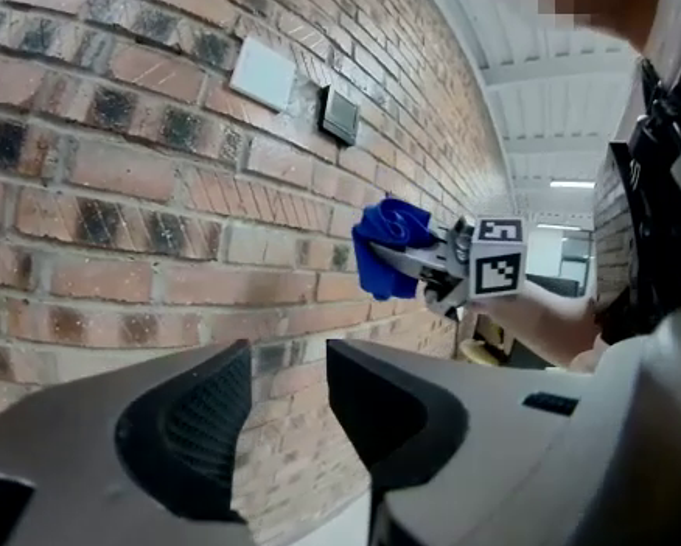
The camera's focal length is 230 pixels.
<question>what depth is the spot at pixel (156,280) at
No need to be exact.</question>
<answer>about 214 mm</answer>
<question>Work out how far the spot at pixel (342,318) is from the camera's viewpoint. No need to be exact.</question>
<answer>about 492 mm</answer>
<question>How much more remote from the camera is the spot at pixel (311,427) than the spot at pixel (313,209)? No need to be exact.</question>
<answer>about 157 mm</answer>
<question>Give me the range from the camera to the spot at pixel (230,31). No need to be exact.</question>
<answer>about 183 mm</answer>
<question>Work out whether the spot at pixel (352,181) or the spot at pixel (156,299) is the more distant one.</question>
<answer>the spot at pixel (352,181)</answer>
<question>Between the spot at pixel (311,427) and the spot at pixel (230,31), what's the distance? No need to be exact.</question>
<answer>about 761 mm</answer>
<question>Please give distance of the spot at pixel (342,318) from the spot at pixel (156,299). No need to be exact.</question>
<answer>about 350 mm</answer>
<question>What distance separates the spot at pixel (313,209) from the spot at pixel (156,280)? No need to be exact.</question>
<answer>about 251 mm</answer>
